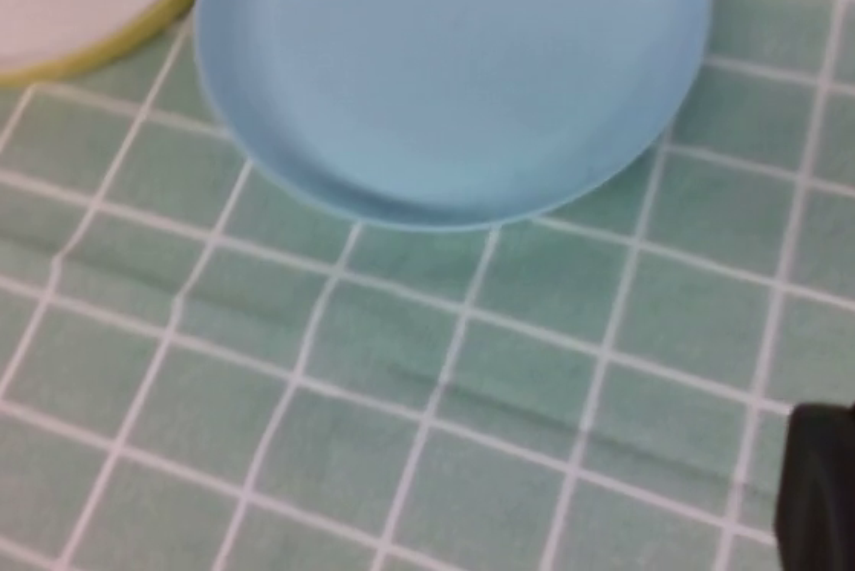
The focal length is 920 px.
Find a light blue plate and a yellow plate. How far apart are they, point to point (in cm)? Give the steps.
Light blue plate: pixel (453, 26), depth ≈ 36.5 cm
Yellow plate: pixel (175, 0), depth ≈ 37.5 cm
Difference across the image ≈ 11.3 cm
Depth difference = 37.5 - 36.5 = 1.0 cm
Straight-line distance = √(difference across the image² + depth difference²) = √(11.3² + 1.0²) = 11.3 cm
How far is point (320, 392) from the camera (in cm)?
31.5
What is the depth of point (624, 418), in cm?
30.2
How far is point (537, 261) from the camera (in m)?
0.33
